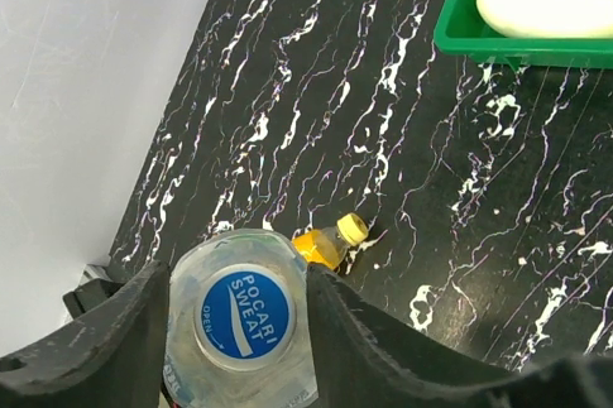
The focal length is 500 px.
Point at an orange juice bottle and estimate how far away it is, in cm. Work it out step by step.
Pixel: (324, 246)
Edges: (326, 227), (341, 259)
Span in the image = √((341 - 326)² + (259 - 227)²) = 35 px
Actual span ≈ 3.7 cm
Distance from the camera = focal length × actual span / span in the image = 500 × 3.7 / 35 = 52.9 cm
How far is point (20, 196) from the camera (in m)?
0.782
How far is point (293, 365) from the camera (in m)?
0.161
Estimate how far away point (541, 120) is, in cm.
42.8
